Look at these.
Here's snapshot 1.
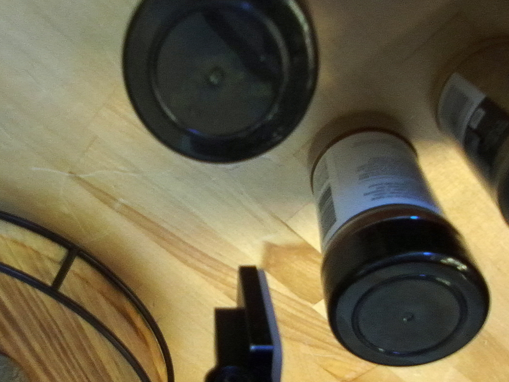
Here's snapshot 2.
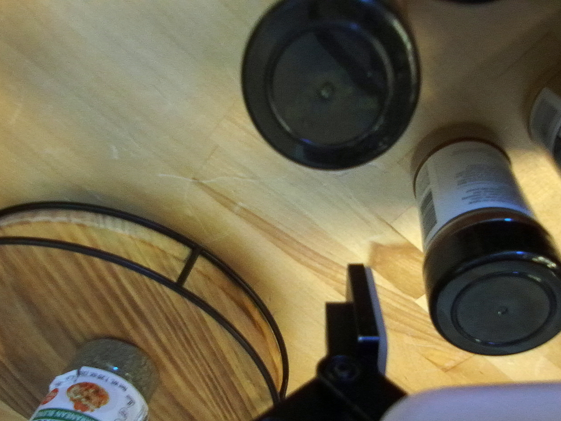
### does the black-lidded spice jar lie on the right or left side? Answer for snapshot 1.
right

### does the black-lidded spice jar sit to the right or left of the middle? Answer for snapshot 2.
right

